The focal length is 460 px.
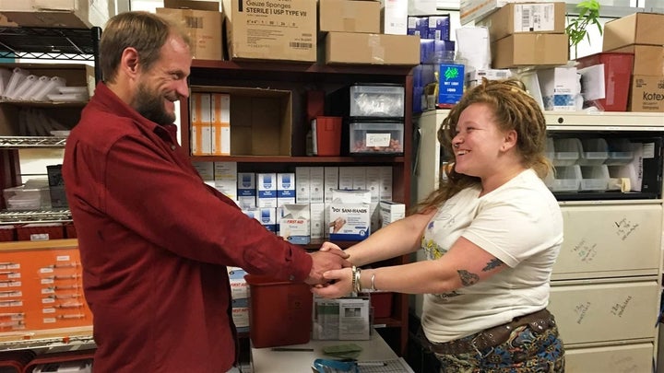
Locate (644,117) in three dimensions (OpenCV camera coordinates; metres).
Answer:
(1.50, -0.33, 2.21)

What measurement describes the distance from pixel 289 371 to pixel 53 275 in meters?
1.01

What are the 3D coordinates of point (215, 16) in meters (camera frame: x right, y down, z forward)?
(-0.49, -0.72, 1.95)

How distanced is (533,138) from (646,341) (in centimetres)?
157

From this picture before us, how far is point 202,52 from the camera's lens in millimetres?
1953

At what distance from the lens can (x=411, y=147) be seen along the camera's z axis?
226cm

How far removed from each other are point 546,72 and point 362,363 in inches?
64.5

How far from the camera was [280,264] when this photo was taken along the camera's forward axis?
1.35m

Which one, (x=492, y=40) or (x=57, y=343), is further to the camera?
(x=492, y=40)

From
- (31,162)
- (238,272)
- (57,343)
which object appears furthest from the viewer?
(31,162)

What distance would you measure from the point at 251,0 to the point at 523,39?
127 centimetres

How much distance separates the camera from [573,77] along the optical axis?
2.22m

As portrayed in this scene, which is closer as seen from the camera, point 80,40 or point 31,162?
point 80,40

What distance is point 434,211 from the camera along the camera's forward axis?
73.2 inches

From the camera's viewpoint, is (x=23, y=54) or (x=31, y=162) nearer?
(x=23, y=54)

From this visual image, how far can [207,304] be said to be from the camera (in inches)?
53.9

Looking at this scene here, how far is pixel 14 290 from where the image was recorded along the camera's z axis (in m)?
1.81

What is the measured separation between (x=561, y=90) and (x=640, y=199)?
26.7 inches

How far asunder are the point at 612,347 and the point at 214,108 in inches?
88.9

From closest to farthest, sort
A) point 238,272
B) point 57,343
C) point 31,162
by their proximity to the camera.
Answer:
point 57,343, point 238,272, point 31,162

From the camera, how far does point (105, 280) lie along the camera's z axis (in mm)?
1255

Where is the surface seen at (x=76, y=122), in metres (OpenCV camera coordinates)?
(-1.20, -0.30, 2.15)

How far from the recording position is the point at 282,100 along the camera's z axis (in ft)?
7.50
